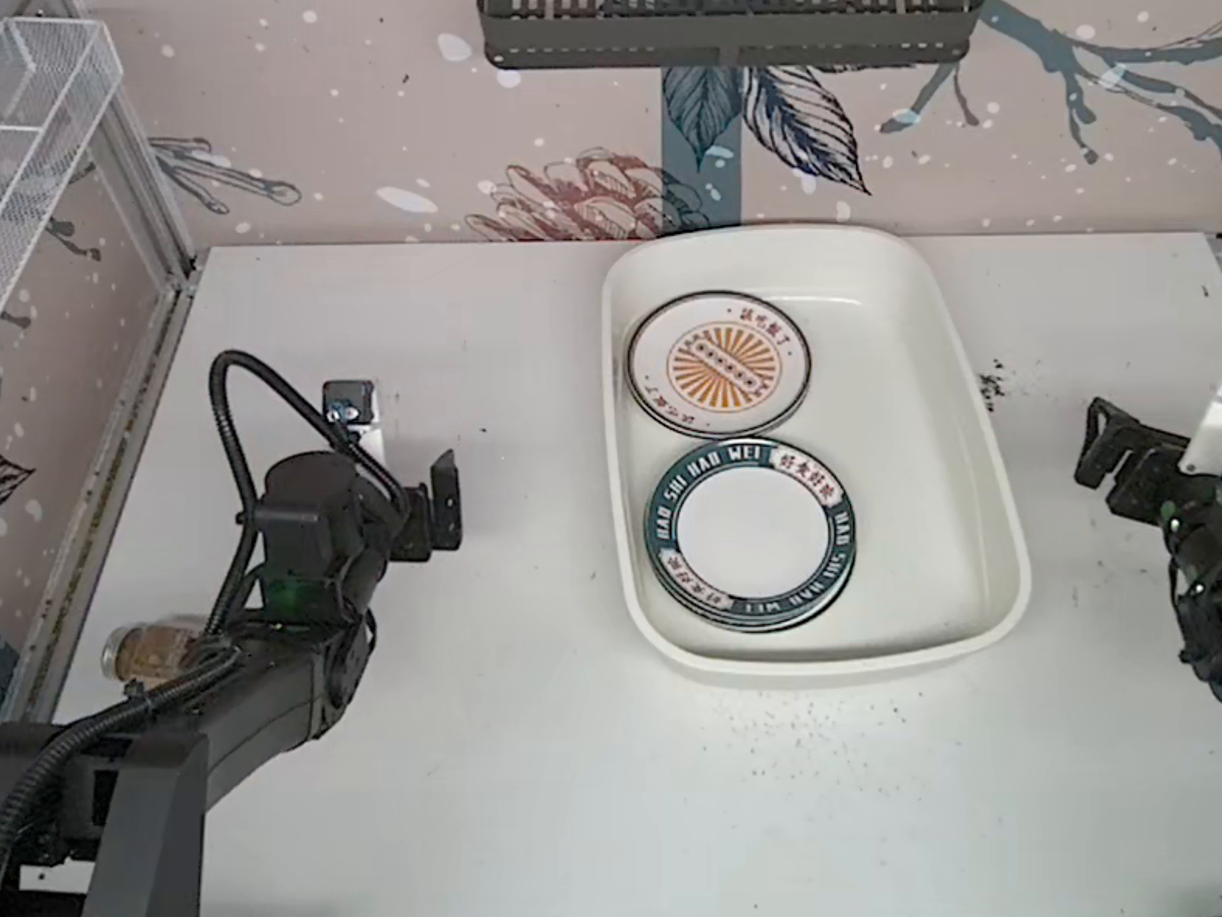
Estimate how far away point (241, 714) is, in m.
0.569
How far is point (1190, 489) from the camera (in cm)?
80.1
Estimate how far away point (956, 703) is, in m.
0.907
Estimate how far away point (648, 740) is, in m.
0.896
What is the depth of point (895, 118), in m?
1.163
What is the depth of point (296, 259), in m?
1.239
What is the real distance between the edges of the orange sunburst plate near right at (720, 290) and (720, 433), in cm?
15.9
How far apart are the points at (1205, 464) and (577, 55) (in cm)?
57.5
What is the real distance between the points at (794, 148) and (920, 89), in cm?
14.1
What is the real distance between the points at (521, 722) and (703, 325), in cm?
42.9
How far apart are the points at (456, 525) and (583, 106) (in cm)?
48.6
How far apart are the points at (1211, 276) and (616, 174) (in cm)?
65.2
